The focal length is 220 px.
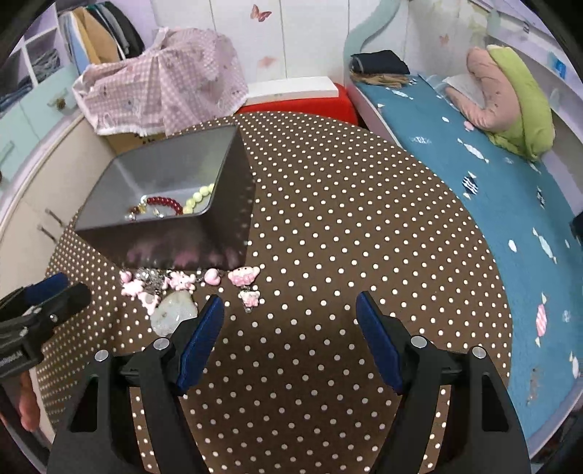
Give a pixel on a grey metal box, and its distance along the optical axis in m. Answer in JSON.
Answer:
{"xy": [109, 226], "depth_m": 0.118}

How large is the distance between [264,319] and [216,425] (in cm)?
8.6

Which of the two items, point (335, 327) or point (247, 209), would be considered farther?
point (247, 209)

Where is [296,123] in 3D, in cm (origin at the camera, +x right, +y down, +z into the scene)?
(1.1, -15.8, 27.0)

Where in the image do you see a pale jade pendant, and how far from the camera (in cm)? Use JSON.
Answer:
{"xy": [173, 314], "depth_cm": 14.6}

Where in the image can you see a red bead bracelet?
(164, 202)

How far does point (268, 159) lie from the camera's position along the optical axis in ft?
0.77

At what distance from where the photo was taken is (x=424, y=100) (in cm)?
88.7

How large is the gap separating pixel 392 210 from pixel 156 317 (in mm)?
215

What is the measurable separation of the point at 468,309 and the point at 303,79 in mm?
1510

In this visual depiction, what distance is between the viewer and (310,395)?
118 millimetres

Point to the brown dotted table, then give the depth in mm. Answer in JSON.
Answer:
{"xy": [345, 218], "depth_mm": 183}

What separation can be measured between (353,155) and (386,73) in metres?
1.20

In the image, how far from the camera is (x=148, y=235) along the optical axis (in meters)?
0.13

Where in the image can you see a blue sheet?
(491, 190)

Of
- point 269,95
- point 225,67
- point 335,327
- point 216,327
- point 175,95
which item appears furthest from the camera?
point 269,95

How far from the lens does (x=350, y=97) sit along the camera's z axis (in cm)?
118.0

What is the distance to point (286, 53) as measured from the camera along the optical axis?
1.05 meters

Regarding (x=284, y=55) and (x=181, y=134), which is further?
(x=284, y=55)

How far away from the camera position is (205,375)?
12.9 centimetres

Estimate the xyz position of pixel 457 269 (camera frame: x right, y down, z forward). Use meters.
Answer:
(0.140, 0.022, 0.147)

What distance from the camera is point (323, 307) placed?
14.8 cm

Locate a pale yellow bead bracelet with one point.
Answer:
(199, 194)
